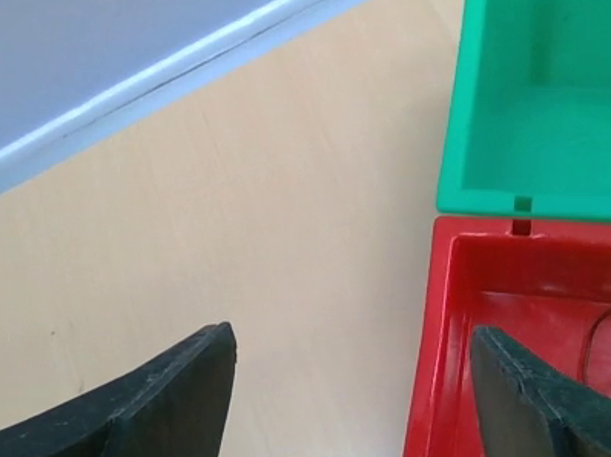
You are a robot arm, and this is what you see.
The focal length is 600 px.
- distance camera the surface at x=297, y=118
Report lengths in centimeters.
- It's about 37.9 cm away.
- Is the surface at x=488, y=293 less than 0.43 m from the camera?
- Yep
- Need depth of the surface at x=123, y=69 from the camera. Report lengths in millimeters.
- 430 mm or so.
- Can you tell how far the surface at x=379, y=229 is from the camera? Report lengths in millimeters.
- I'd estimate 333 mm.
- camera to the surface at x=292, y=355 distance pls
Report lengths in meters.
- Close to 0.323 m.
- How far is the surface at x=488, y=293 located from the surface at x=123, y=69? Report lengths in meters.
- Close to 0.291 m.
